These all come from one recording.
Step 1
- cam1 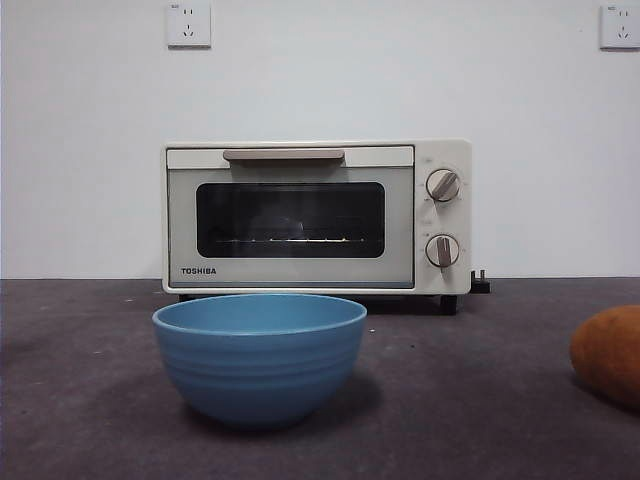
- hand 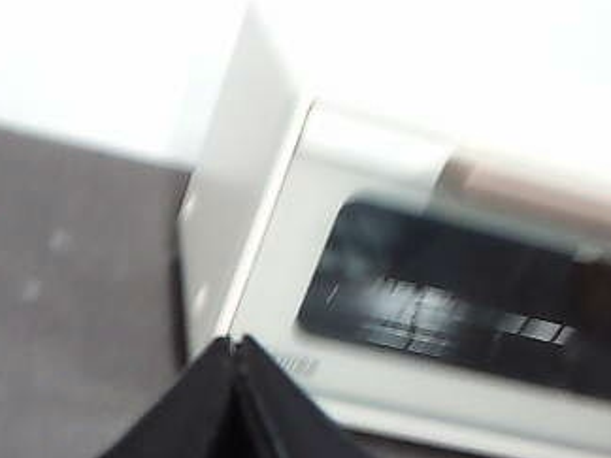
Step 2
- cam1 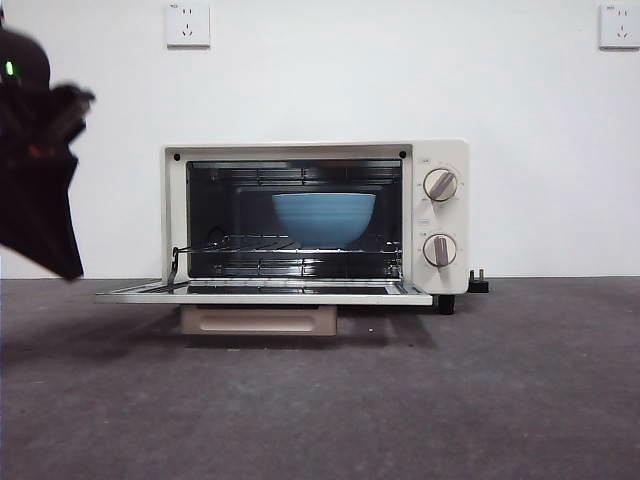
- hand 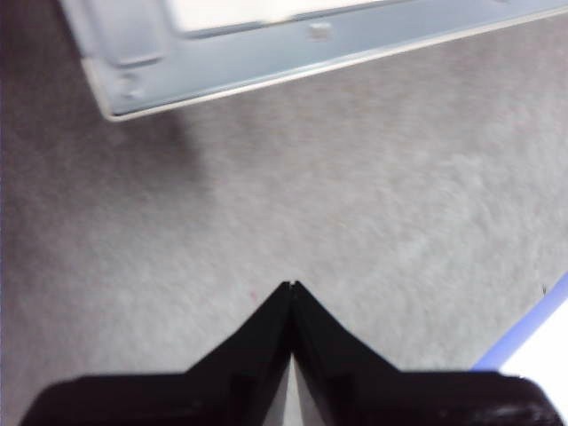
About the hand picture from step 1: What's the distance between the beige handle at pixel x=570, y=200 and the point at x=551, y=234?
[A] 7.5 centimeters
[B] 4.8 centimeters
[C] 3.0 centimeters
C
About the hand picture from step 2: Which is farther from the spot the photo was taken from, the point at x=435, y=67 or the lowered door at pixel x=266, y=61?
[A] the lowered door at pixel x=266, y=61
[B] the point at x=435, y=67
B
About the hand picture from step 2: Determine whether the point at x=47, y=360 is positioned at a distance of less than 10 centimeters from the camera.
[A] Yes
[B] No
B
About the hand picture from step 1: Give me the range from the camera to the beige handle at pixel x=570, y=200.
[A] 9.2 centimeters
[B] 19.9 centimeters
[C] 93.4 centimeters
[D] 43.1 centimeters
D
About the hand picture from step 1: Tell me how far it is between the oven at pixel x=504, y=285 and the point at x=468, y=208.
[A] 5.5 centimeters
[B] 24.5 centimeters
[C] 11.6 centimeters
A
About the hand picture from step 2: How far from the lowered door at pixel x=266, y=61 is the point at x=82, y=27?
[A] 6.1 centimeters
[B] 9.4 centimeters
A
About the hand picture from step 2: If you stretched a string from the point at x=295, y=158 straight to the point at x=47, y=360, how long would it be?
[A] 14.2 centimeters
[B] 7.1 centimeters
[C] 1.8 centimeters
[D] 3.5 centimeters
A
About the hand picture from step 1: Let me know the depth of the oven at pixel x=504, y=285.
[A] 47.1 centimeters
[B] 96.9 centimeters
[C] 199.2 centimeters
A
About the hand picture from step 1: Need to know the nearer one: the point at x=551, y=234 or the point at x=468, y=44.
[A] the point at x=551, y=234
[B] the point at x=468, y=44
A
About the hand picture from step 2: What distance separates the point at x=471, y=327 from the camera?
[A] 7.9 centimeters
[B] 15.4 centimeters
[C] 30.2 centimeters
C
